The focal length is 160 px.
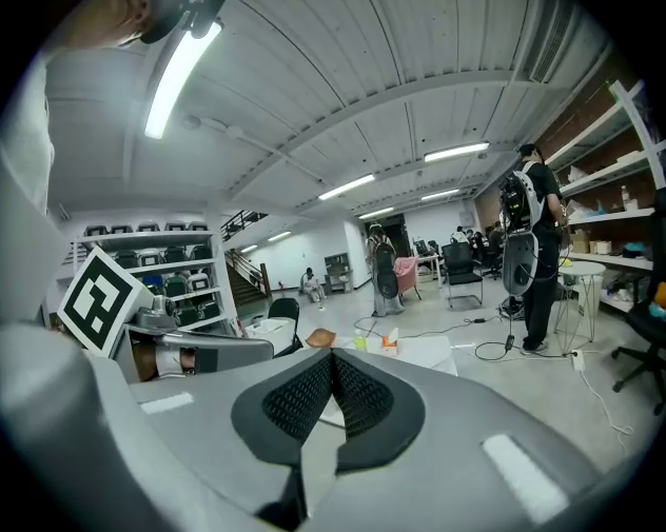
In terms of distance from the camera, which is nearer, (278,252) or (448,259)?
(448,259)

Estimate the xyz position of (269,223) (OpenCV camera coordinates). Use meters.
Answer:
(-2.132, -1.417, 5.048)

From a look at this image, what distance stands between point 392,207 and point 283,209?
3.508 m

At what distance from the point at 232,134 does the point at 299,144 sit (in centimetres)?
87.0

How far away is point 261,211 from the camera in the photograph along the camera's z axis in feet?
11.516

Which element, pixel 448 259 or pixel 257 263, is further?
pixel 257 263

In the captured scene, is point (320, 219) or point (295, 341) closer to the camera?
point (295, 341)

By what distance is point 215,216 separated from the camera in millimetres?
2418

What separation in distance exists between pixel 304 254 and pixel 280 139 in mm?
3620

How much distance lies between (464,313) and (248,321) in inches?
143.57

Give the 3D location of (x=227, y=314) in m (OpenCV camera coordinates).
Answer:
(-1.576, 0.715, 2.061)

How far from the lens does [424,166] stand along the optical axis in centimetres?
278.7

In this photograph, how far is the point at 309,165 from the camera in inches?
104.02

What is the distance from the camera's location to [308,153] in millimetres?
2293

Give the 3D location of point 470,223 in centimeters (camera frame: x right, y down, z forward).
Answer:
(479.3, -149.8, 446.3)

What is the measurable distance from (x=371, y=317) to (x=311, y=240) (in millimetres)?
3355

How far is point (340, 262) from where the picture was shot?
5045mm

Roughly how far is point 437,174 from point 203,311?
582.1 centimetres

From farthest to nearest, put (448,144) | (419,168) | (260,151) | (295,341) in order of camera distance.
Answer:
(419,168), (448,144), (260,151), (295,341)

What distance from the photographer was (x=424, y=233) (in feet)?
16.440

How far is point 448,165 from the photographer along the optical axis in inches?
121.72

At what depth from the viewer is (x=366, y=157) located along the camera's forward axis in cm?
265.1

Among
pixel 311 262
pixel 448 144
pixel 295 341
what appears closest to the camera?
pixel 295 341
